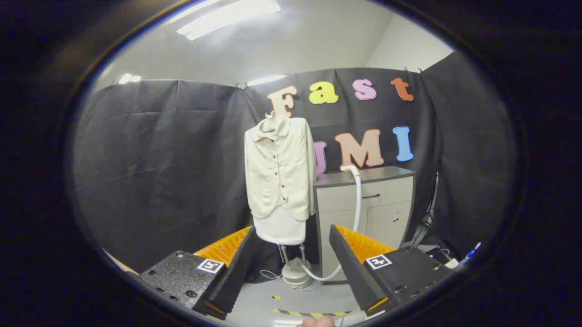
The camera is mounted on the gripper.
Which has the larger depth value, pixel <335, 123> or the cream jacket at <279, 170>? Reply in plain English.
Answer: It would be pixel <335, 123>.
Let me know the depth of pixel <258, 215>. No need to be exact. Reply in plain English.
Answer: 847 mm from the camera.
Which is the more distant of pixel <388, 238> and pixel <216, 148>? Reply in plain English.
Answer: Pixel <216, 148> is more distant.
